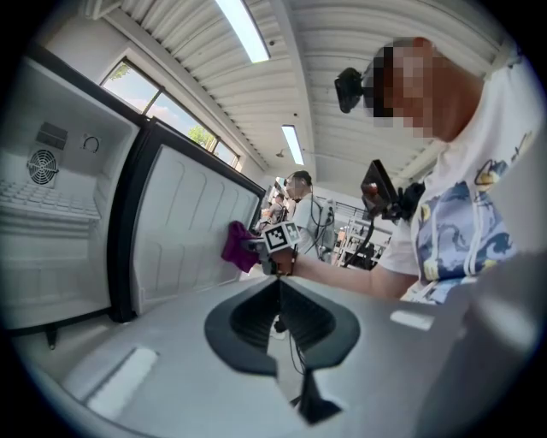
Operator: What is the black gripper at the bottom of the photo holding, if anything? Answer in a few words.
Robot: Nothing that can be seen.
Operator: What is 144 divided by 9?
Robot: 144 divided by 9 is 16.
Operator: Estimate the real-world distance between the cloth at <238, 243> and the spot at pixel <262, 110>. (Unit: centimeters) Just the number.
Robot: 246.5
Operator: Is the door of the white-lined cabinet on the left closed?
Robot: No, the door is standing open.
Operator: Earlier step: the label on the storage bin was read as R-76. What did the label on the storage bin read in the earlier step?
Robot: The label on the storage bin read R-76.
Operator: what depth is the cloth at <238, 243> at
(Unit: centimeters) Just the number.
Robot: 41.3
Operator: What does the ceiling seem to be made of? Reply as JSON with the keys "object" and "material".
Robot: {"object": "ceiling", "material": "corrugated metal"}
